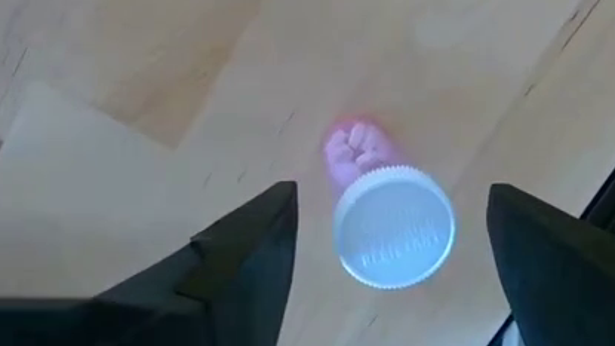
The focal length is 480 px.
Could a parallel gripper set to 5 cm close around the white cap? Yes
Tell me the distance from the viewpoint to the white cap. 11.1 cm
